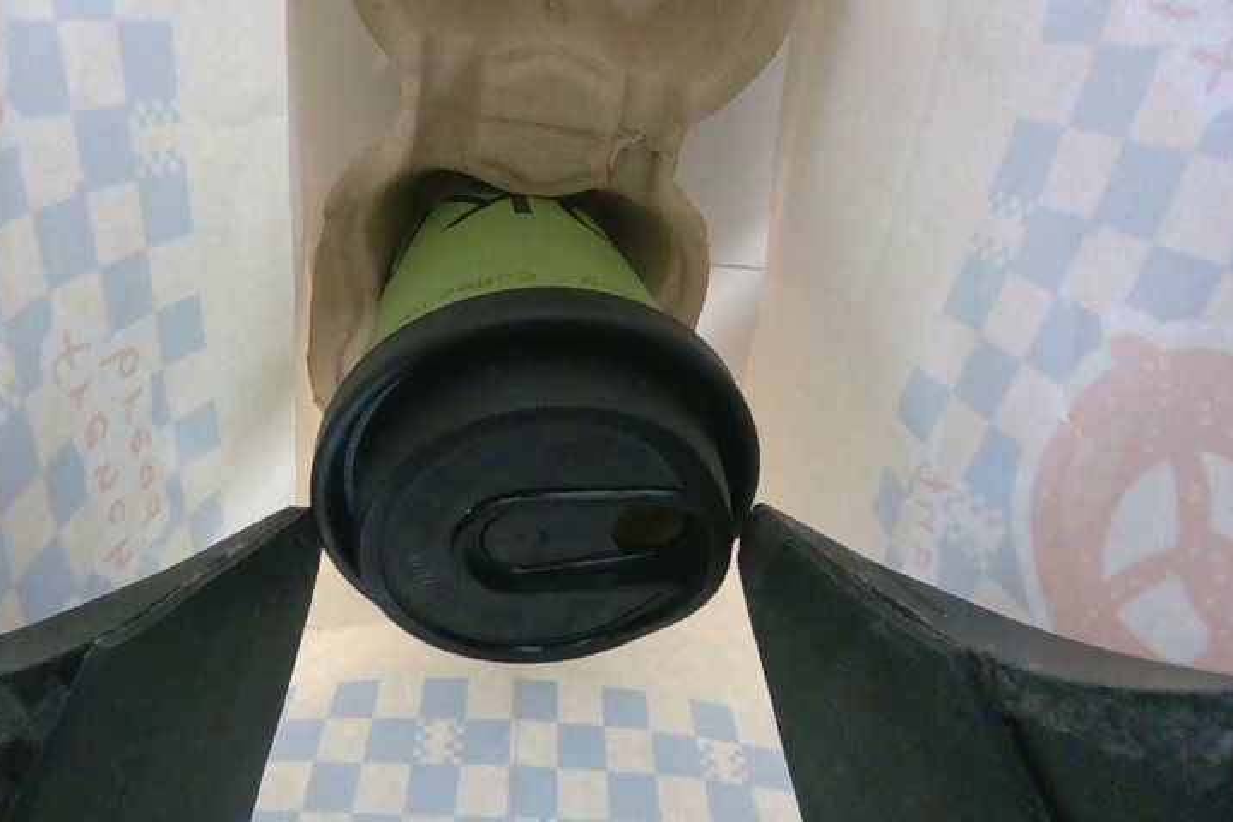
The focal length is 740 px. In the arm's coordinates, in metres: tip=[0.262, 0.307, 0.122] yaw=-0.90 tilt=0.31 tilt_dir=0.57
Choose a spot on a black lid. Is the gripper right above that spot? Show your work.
Black lid: pixel (535, 478)
Going straight down, the gripper lands at: (525, 510)
Gap right in the image ≈ 0.001 m
Gap up in the image ≈ 0.021 m
Image right, in the arm's axes = (cos(yaw), sin(yaw)) = (cos(-0.90), sin(-0.90)) = (0.622, -0.783)
Image up, in the arm's axes = (-sin(yaw), cos(yaw)) = (0.783, 0.622)
Move = gap right * image right + gap up * image up = 0.001 * (0.622, -0.783) + 0.021 * (0.783, 0.622) = (0.017, 0.012) m
New position = tip + move = (0.262, 0.307) + (0.017, 0.012) = (0.279, 0.319) m
Length of the move = sqrt(0.017^2 + 0.012^2) = 0.021 m
Lined up (within 0.02 m)? 0.021 >= 0.02, so no
